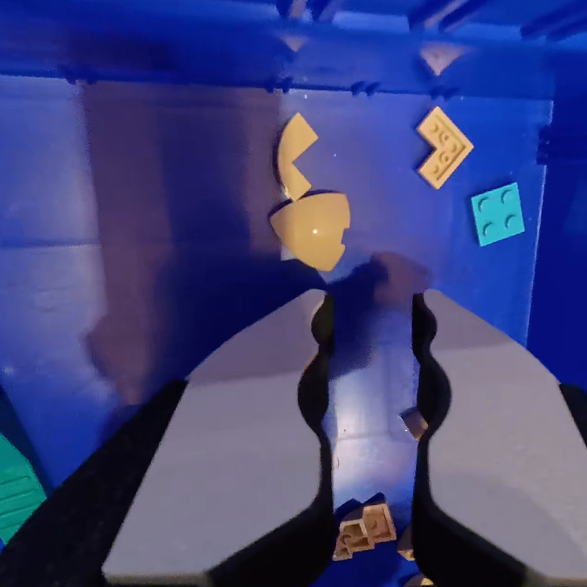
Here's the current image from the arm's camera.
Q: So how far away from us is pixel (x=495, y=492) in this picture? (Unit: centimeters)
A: Looks like 6.8 centimeters.
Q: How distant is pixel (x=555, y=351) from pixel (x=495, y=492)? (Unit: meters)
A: Estimated: 0.106 meters.
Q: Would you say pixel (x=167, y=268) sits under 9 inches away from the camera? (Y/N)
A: Y
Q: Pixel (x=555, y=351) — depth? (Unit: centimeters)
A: I'd say 15.5 centimeters.
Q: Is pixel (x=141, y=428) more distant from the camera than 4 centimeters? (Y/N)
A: Y
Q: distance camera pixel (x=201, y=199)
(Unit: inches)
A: It's roughly 5.7 inches from the lens.
